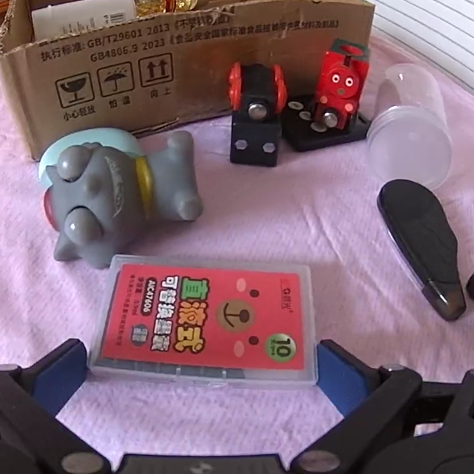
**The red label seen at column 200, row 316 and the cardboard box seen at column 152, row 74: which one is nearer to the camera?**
The red label is closer.

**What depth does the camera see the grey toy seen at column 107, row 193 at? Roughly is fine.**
About 16 cm.

